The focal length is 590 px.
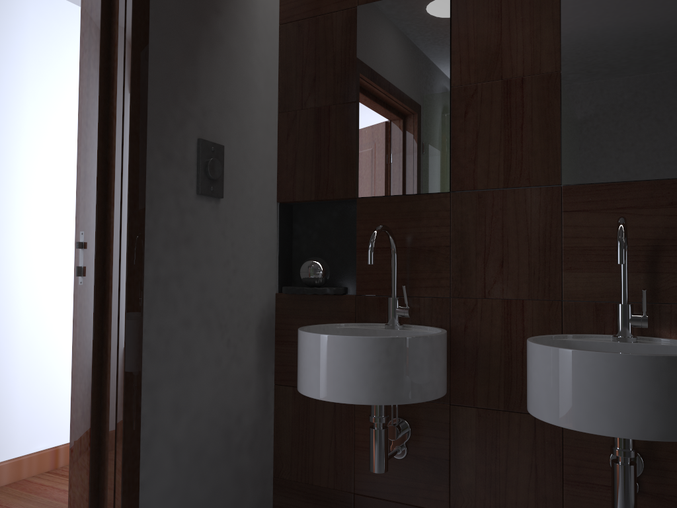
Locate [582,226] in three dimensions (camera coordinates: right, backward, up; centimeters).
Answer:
(66, -159, 7)

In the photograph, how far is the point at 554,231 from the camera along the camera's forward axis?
162 cm

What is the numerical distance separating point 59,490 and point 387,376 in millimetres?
2078

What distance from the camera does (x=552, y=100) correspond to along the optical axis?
5.38 ft

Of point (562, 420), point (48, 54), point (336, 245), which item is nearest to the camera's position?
point (562, 420)

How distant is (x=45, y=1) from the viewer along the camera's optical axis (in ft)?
9.94

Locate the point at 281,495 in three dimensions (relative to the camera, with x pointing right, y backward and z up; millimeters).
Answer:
(-196, -2010, -826)

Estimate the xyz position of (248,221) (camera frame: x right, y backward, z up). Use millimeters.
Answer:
(-293, -1920, 107)

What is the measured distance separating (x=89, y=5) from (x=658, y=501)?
6.34ft

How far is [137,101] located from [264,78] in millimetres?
603

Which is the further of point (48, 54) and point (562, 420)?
point (48, 54)

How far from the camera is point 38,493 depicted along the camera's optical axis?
269 centimetres

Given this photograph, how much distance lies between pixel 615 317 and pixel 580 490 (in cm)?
47

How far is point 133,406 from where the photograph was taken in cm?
148

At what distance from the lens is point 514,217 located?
1.68m

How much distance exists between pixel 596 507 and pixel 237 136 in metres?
1.48

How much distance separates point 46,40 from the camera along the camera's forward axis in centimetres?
303

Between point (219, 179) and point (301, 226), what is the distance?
45 cm

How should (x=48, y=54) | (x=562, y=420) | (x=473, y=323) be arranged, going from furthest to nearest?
(x=48, y=54)
(x=473, y=323)
(x=562, y=420)

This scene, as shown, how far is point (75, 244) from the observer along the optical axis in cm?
153

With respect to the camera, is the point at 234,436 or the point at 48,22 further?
the point at 48,22

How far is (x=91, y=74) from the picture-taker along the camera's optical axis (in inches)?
59.4

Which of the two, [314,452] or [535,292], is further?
[314,452]
